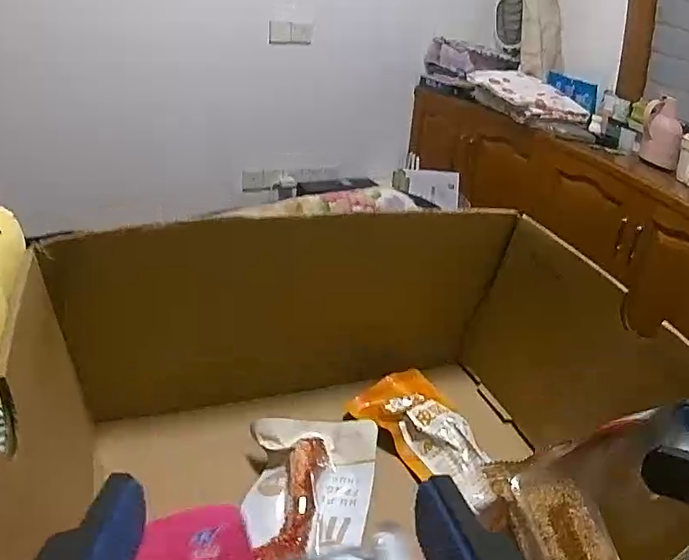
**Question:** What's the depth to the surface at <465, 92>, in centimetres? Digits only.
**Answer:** 196

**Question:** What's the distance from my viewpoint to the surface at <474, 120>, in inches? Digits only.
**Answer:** 74

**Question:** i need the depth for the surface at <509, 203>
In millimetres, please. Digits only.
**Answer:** 1813

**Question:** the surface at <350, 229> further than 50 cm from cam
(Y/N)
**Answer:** N

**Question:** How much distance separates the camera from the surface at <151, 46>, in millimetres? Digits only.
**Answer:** 1612

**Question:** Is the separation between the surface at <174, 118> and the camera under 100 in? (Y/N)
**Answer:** Y

